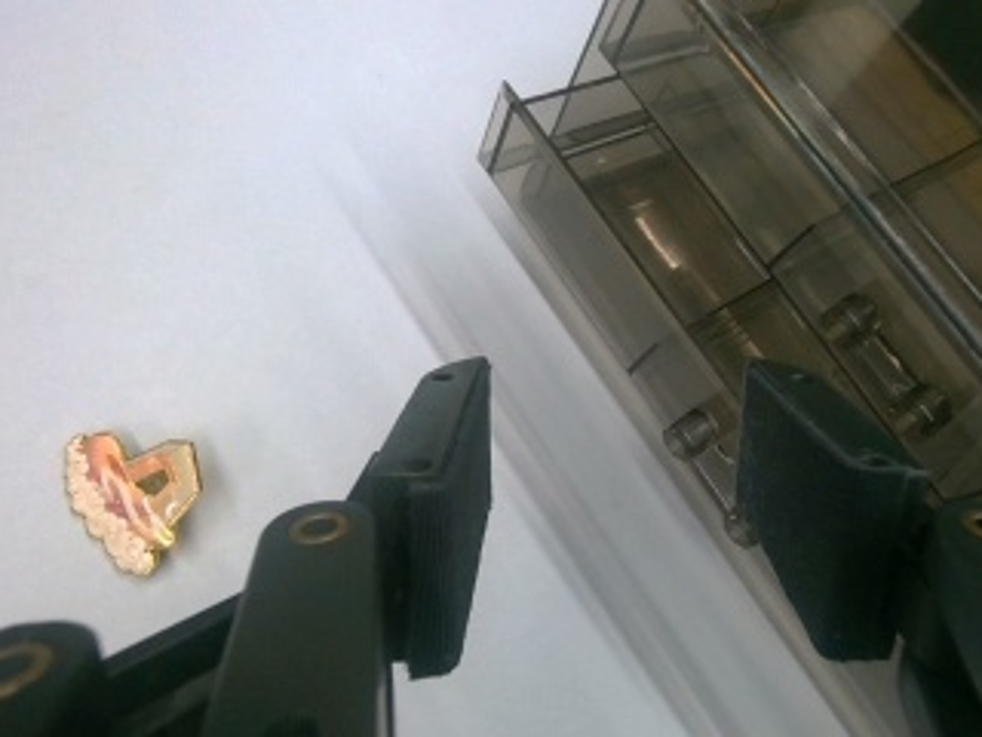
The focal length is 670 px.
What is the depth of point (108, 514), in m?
0.159
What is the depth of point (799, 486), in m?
0.080
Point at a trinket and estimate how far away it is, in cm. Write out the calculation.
Pixel: (130, 495)
Endpoints: (69, 497), (188, 512)
Size in the image = √((188 − 69)² + (512 − 497)²) = 120 px
Real size ≈ 2.8 cm
Depth = focal length × real size / size in the image = 670 × 2.8 / 120 = 15.6 cm
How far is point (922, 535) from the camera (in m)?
0.068
